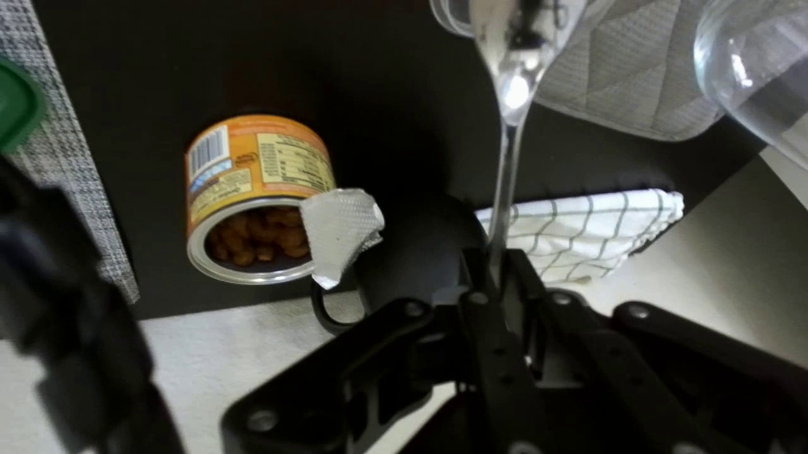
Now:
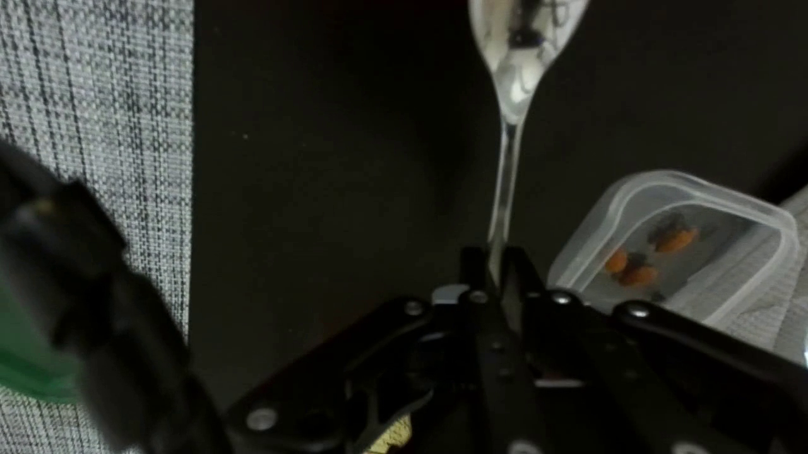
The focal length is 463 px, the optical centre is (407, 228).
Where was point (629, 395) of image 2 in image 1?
on the gripper
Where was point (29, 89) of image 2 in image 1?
out of view
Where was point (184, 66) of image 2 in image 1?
out of view
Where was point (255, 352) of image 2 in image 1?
[150, 102]
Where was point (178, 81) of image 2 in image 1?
out of view
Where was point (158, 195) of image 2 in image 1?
out of view
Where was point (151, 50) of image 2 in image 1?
out of view
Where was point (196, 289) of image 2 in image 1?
[48, 19]
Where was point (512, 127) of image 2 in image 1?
moved
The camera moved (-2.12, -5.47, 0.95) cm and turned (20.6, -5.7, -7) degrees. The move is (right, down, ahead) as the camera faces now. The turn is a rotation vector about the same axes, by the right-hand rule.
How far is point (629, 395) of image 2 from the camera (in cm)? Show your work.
Same point in image 1: it moves with the camera, so can't triangulate
Depth ≈ 8.4 cm
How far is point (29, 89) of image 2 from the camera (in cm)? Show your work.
Same point in image 1: out of view, so can't triangulate
Depth ≈ 15.2 cm
